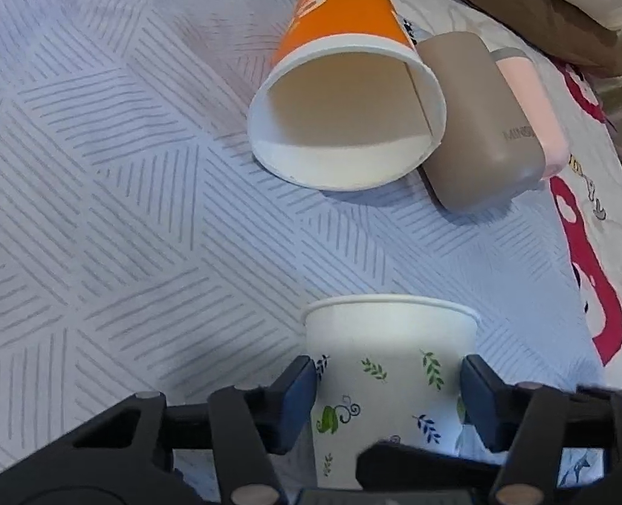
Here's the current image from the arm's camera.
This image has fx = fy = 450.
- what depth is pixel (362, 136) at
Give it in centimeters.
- 21.7 centimeters.
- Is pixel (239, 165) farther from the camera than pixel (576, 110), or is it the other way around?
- Pixel (576, 110).
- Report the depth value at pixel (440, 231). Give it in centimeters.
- 27.3 centimeters.
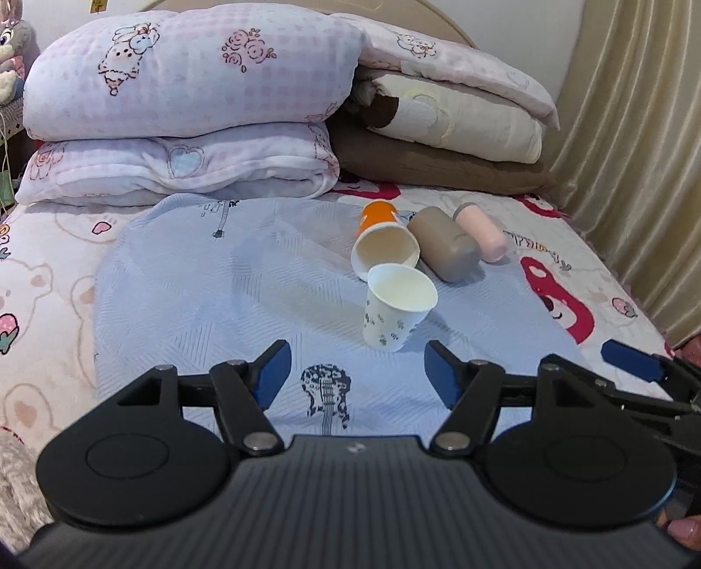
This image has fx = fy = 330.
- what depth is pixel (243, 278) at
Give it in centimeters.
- 39.3 centimeters.
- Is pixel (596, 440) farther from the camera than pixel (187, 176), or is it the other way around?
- Pixel (187, 176).
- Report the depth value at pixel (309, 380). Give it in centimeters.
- 31.2 centimeters.
